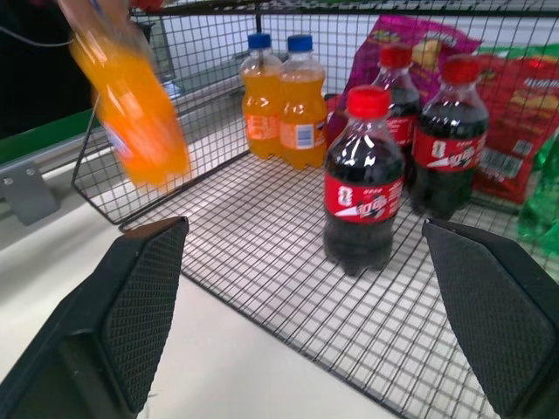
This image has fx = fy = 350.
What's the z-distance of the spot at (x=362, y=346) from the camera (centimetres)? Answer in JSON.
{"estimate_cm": 24.8}

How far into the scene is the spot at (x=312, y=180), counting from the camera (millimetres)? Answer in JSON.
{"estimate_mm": 447}

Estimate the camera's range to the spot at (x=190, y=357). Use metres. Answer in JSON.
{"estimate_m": 0.249}

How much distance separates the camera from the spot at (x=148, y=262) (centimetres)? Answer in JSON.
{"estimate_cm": 7.3}

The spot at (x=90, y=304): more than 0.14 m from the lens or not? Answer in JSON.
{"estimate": false}

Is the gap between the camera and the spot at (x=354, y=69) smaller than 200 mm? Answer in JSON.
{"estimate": false}

